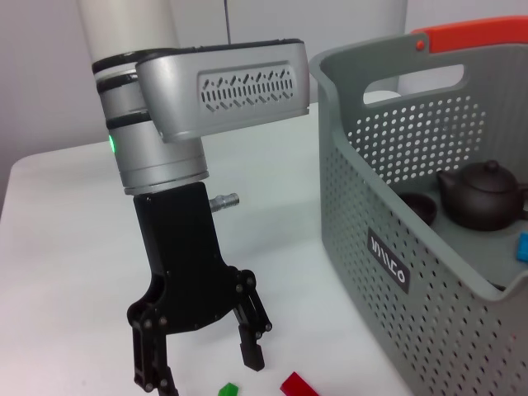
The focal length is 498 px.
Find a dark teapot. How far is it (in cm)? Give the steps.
Pixel: (482, 193)
Opposite edges: (474, 163), (490, 231)
Apparent size = √((490 - 474)² + (231 - 163)²) = 70 px
Real size ≈ 7.3 cm
Depth = focal length · real size / apparent size = 498 · 7.3 / 70 = 51.9 cm
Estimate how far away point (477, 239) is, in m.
0.521
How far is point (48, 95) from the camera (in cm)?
70.1
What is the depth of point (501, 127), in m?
0.540
